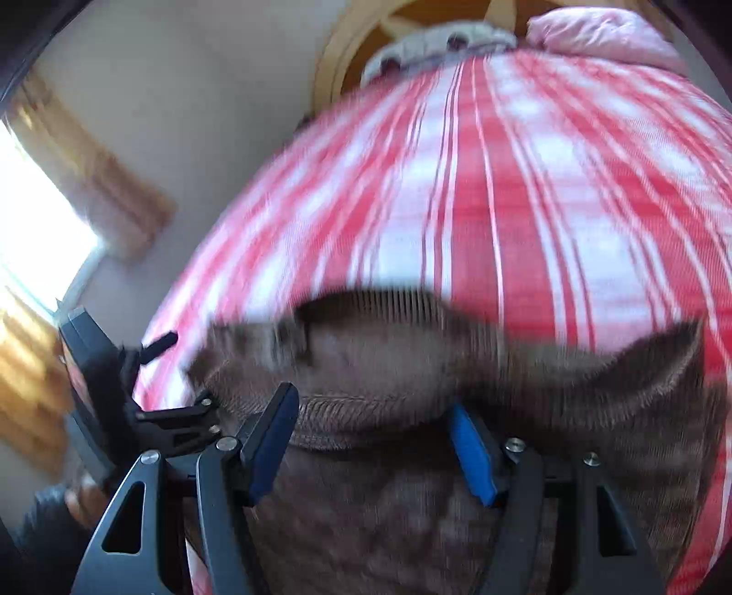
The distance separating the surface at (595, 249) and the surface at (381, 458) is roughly 19.3 centimetres.
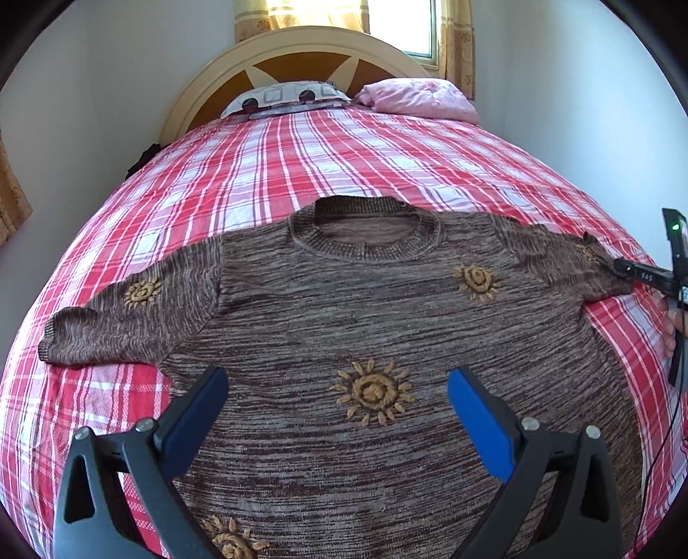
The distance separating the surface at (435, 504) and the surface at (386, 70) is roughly 183.4 centimetres.
